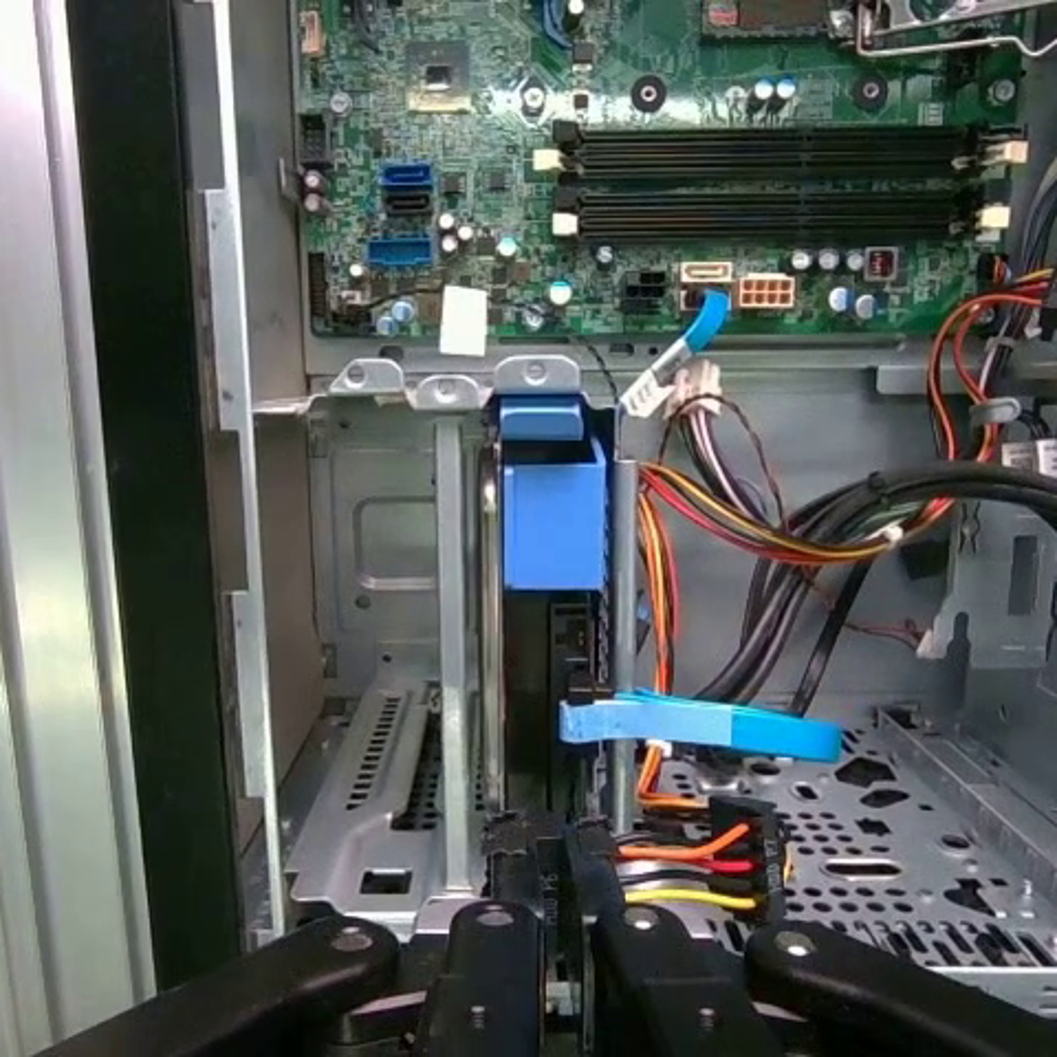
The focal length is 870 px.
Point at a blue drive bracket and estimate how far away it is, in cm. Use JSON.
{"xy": [639, 714], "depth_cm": 18.0}
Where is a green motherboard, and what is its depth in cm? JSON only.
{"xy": [437, 104], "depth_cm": 29.7}
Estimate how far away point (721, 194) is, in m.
0.295
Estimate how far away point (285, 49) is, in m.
0.291
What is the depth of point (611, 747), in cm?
19.8
